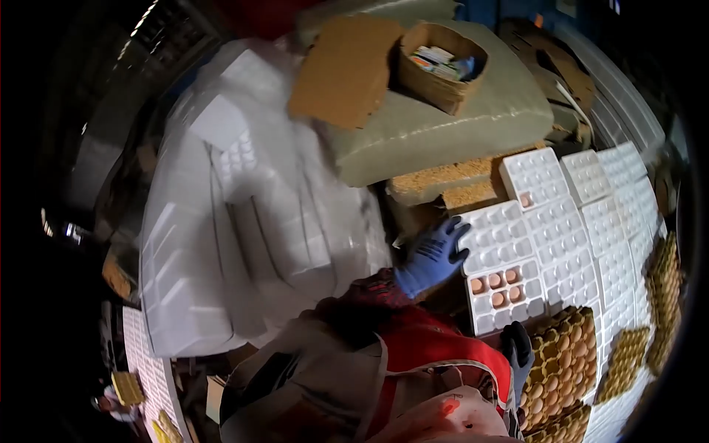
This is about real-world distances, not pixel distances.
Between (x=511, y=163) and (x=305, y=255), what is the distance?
709 mm

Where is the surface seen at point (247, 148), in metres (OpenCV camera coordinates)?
(-0.350, -0.249, 0.693)

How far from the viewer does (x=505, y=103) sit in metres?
0.433

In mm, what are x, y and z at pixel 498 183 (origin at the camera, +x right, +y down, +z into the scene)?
(524, -134, 668)

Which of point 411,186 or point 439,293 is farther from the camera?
point 439,293

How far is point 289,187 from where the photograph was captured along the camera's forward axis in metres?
0.623

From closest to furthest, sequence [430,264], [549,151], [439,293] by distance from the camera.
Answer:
[430,264] < [549,151] < [439,293]

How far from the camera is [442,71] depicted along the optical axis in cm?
40.3

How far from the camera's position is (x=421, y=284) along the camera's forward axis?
35.0 cm

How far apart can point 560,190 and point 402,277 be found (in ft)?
2.231

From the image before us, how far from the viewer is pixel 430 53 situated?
1.326 ft

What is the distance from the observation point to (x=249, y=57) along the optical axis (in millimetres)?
662

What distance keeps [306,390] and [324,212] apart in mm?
443

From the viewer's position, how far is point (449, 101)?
40.9 centimetres

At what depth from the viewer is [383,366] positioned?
20.7cm

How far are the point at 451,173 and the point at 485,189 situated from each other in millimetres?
142

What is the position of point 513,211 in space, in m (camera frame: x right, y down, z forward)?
(0.563, -0.033, 0.632)

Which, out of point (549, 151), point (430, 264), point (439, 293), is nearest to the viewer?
point (430, 264)

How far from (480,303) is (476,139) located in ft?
1.575

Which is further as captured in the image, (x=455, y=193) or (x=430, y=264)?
(x=455, y=193)

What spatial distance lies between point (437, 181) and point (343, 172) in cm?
33.6

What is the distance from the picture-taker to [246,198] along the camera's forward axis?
0.691 meters
